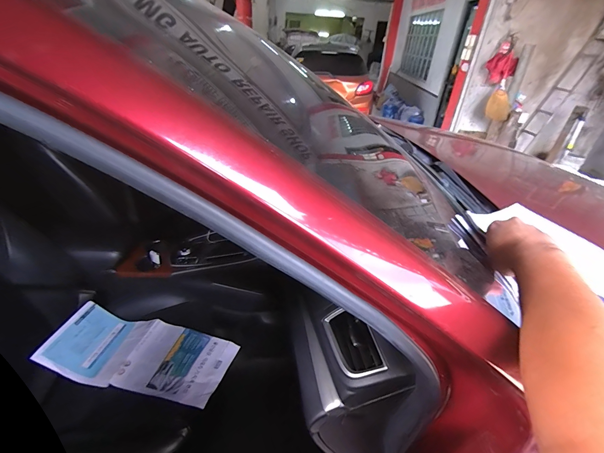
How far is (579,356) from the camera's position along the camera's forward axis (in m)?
0.211

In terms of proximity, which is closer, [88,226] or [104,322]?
[104,322]

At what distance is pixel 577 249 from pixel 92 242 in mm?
1615

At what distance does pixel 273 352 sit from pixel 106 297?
585mm

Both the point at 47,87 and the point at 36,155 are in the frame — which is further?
the point at 36,155

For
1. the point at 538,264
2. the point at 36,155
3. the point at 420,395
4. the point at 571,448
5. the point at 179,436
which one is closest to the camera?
the point at 571,448

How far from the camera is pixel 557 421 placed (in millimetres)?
189

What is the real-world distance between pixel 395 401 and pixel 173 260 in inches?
36.31

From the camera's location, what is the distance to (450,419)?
0.386 m

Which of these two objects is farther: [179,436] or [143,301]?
[143,301]

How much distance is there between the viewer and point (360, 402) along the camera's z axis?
1.419 ft

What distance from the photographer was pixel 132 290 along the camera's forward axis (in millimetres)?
1011

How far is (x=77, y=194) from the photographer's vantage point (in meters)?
1.192

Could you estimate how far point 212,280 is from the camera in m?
1.033

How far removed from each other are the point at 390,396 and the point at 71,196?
134.7 centimetres

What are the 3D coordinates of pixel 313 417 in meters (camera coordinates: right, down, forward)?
(0.019, 0.303, 0.473)

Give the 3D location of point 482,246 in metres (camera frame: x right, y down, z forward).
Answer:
(0.287, 0.032, 0.473)

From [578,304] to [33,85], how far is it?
0.442 m

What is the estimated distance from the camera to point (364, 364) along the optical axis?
433 mm

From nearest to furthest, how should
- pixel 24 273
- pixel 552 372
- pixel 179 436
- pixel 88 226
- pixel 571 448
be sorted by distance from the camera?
pixel 571 448 → pixel 552 372 → pixel 179 436 → pixel 24 273 → pixel 88 226

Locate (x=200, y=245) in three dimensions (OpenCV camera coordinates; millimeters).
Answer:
(-399, 73, 1174)

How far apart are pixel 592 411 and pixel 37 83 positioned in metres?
0.398

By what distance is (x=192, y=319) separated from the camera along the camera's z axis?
104.1 centimetres
